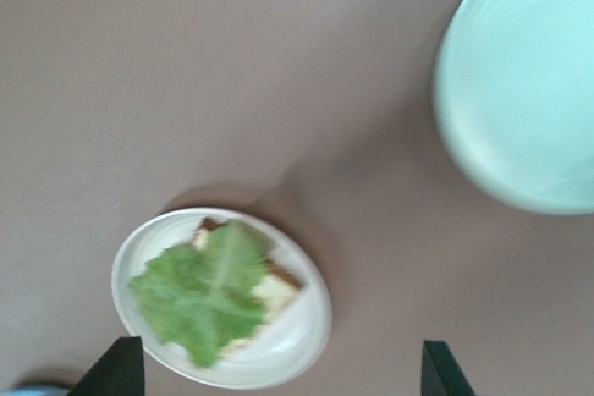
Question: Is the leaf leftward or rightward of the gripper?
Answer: left

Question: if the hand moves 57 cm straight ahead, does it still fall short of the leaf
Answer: no

